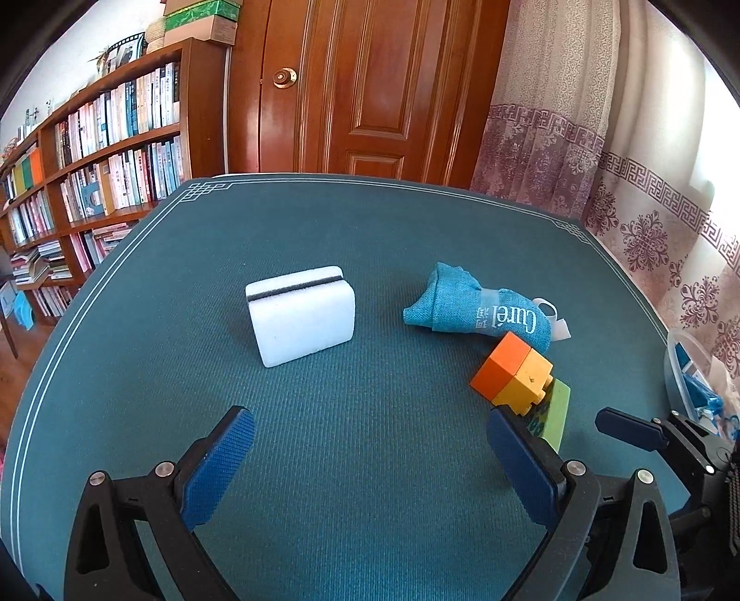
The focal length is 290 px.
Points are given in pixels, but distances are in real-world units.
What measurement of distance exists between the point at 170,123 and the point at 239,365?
85.4 centimetres

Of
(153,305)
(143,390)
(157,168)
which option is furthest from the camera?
(157,168)

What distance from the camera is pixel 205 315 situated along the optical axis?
0.615 ft

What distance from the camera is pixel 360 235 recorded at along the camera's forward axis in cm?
28.3

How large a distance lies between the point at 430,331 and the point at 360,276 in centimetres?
7.7

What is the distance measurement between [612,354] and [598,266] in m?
0.214

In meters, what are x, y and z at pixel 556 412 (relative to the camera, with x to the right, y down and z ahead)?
(0.105, 0.050, 0.133)

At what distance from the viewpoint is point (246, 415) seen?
10.2cm

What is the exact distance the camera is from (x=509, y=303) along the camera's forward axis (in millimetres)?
171

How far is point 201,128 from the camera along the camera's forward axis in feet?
1.828

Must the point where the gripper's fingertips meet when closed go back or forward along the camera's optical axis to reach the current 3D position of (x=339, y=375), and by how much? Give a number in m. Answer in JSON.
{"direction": "forward", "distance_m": 0.039}

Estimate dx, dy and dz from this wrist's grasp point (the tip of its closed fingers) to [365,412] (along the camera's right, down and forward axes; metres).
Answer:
(-0.004, 0.014, 0.025)

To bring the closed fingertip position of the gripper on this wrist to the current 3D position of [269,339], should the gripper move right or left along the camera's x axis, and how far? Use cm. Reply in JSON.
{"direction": "left", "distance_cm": 5.6}

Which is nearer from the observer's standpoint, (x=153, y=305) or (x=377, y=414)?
(x=377, y=414)

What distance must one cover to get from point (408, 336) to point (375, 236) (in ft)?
0.435

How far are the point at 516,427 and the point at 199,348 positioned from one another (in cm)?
18.8

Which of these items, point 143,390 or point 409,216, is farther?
point 409,216

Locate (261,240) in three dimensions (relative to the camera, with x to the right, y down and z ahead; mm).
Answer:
(-110, -85, 261)

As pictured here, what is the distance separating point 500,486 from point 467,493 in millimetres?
21

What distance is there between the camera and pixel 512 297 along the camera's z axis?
0.569 ft

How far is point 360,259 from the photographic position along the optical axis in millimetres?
254

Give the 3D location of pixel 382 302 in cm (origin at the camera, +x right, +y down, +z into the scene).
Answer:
(0.8, -1.7, 21.8)

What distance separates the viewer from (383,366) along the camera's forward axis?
7.02 inches

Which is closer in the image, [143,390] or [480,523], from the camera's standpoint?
[480,523]

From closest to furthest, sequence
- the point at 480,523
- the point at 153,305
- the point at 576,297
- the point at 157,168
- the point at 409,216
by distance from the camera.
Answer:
the point at 480,523 < the point at 153,305 < the point at 576,297 < the point at 409,216 < the point at 157,168

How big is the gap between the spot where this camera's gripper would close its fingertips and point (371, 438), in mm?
30

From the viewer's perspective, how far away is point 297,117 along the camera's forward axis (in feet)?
2.259
